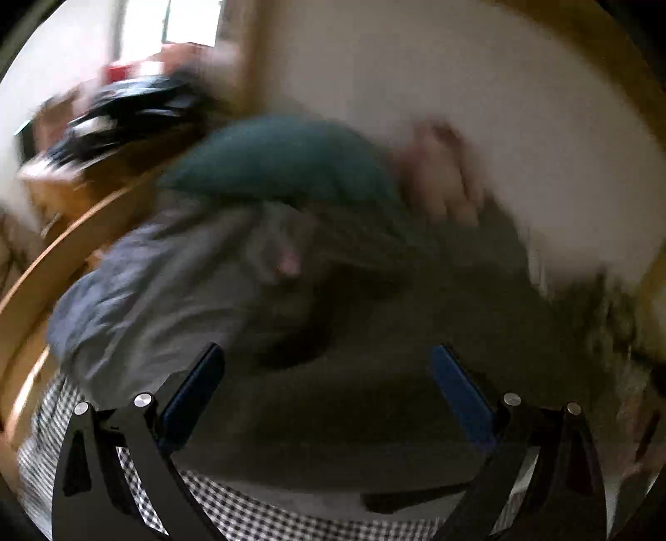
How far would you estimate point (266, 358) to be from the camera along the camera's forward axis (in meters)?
0.25

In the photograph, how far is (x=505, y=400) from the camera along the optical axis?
0.07 metres

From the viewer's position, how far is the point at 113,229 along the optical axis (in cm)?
43.7

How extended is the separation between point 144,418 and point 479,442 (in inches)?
4.30

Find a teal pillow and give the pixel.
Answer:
(283, 162)

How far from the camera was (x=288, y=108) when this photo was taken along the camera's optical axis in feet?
2.54

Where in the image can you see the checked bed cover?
(267, 512)

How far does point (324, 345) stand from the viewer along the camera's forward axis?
267mm

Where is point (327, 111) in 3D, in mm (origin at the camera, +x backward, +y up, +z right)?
(-761, 570, -18)

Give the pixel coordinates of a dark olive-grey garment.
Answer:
(375, 395)

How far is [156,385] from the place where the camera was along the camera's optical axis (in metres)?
0.23

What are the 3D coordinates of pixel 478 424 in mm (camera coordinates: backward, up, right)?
(-67, -52, 51)

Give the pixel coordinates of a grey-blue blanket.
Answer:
[158,283]

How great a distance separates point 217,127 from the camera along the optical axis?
29.06 inches

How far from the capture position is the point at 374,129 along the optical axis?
2.520 ft
